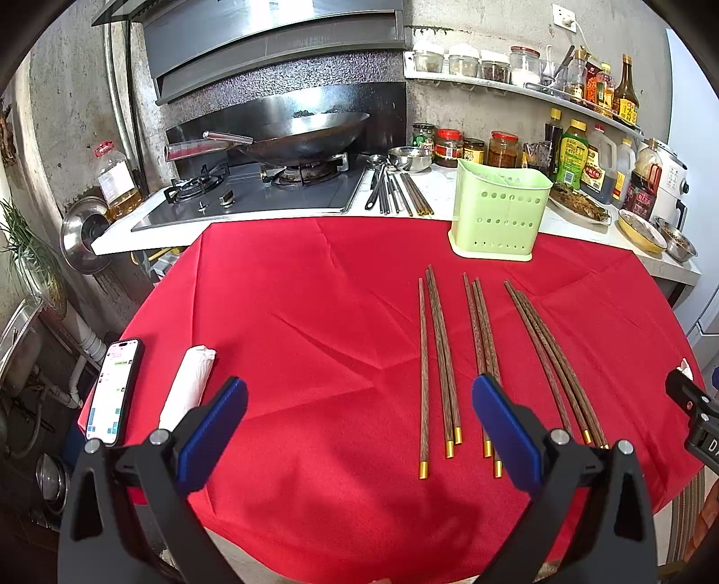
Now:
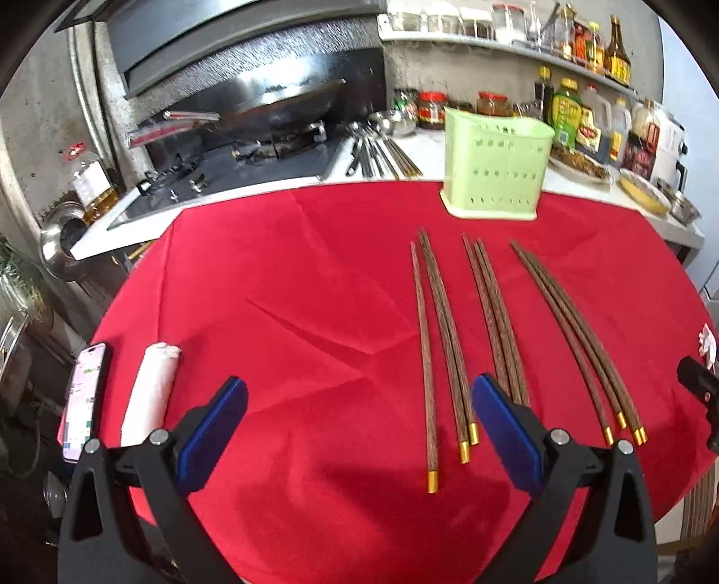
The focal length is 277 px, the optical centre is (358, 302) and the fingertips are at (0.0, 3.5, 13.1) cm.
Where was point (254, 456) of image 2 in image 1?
[276, 448]
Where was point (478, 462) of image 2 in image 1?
[460, 458]
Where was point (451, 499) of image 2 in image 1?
[437, 486]
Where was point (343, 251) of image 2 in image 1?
[361, 280]
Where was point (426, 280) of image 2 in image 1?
[429, 312]
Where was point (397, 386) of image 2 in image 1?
[400, 396]
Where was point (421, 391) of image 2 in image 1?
[419, 400]
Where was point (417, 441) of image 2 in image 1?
[413, 439]
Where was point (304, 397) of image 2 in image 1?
[320, 400]
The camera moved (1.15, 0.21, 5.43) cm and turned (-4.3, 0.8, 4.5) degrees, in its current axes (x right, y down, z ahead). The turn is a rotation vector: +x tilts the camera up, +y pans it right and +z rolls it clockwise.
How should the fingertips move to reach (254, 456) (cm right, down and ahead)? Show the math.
In image 1: (276, 448)
Lens distortion: too large to triangulate
Estimated depth: about 17.6 cm
Right of the camera: about -7.9 cm
Down from the camera: about 11.6 cm
From the fingertips = (right, down, depth) - fingertips = (-7.9, 11.6, 17.6) - (0.0, 3.5, 13.1) = (-7.9, 8.1, 4.5) cm
If I closed now, would that point be between the fingertips? no
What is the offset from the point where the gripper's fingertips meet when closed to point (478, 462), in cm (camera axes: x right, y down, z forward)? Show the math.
In image 1: (460, 458)
Lens distortion: significant, but it mostly cancels in the depth
Corrected for the turn = (460, 458) rotated by (4.3, -0.8, -4.5) degrees = (463, 423)
Parallax in y = 423 - 462 = -39 px
Pixels from centre = 423 - 302 = 121 px
Depth = (focal length * move down - pixels from centre * move ahead) / parallax = (277 * 0.21 - 121 * 5.43) / (-39) = (58.17 - 657.03) / (-39) = -598.86 / (-39) = 15.4 cm
Right of the camera: about 8.2 cm
Down from the camera: about 10.9 cm
From the fingertips = (right, down, depth) - fingertips = (8.2, 10.9, 15.4) - (0.0, 3.5, 13.1) = (8.2, 7.4, 2.3) cm
If I closed now, would that point be between the fingertips? no
